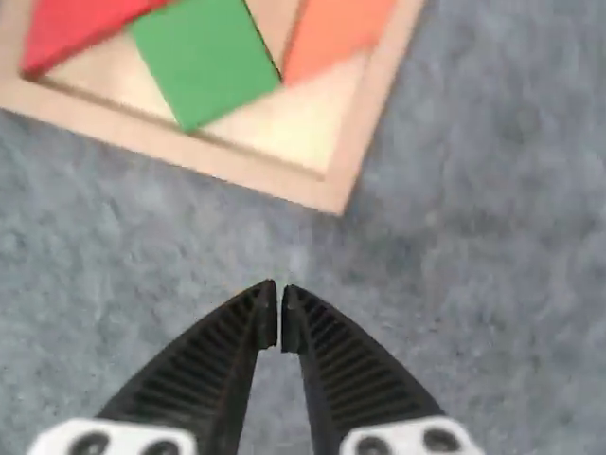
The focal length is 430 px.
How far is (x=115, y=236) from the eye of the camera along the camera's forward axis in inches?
6.02

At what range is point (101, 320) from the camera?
158 millimetres

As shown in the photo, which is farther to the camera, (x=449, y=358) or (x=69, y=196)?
(x=449, y=358)

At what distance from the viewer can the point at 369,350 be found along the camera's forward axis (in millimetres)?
101

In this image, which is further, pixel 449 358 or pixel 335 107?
pixel 449 358

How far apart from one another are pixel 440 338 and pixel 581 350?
0.203ft

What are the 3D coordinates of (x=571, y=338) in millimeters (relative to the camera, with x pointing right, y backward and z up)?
(107, -177, -46)

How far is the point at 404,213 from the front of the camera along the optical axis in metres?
0.161

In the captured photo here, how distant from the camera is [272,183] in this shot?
145 millimetres

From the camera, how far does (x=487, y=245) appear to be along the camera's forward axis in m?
0.166

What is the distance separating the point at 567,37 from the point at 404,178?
0.248ft

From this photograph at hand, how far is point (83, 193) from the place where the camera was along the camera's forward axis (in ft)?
0.488

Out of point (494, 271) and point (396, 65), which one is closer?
point (396, 65)

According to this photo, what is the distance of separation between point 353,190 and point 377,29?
54 millimetres

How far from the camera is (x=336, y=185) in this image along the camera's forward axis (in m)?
0.147

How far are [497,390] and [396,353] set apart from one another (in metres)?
0.048

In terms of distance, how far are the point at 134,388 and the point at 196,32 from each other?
103mm

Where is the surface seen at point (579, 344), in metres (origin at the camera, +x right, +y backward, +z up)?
(0.111, -0.178, -0.049)

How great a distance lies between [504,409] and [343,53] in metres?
0.157

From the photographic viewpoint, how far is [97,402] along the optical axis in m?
0.165

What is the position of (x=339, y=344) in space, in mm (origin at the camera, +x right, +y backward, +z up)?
(7, -105, -29)
